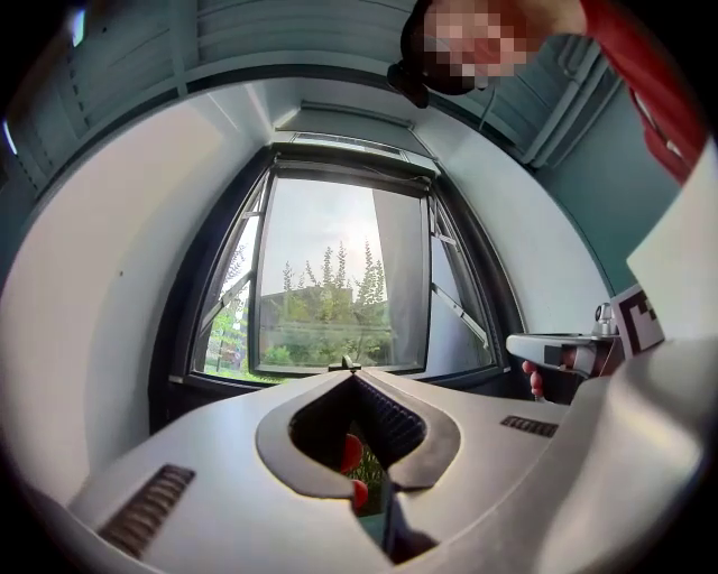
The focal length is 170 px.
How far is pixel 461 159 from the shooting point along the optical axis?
20.69 inches

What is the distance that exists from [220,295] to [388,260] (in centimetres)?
57.8

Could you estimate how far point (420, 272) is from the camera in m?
0.70

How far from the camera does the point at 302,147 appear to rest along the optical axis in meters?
0.52

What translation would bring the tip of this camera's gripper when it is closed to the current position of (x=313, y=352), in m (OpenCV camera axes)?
(-0.163, 0.185, 0.477)

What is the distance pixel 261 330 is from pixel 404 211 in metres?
0.76

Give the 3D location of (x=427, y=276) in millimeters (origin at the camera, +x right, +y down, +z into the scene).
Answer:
(292, -46, 657)

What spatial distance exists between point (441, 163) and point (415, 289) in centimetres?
62.6

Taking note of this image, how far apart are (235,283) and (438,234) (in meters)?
0.74

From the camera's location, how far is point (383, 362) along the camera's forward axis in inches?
25.34

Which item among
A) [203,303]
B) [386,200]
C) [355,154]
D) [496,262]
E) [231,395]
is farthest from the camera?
[386,200]

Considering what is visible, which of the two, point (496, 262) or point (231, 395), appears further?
point (496, 262)

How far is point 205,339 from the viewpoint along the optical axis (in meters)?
0.30

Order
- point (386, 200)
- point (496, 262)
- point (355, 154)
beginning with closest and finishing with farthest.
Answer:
1. point (496, 262)
2. point (355, 154)
3. point (386, 200)

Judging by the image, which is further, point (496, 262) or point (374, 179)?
point (374, 179)

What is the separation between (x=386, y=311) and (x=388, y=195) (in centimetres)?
50.4

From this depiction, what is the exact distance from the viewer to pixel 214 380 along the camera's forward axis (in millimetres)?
203

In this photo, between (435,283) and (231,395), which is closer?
(231,395)

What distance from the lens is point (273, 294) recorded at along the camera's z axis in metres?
0.57

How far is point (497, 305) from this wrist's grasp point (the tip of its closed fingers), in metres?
0.45

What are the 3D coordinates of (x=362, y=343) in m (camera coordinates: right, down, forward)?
(0.026, 0.216, 0.631)

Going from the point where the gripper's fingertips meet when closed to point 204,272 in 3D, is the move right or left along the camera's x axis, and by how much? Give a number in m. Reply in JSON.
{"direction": "left", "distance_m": 0.301}

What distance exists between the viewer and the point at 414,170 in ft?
2.01

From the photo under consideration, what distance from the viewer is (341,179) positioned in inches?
24.79

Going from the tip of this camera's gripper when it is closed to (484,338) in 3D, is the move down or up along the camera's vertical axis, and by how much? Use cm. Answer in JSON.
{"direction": "down", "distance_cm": 8.7}

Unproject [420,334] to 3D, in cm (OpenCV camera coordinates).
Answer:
(26.5, 19.5, 66.4)

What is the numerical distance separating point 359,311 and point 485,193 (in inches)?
24.05
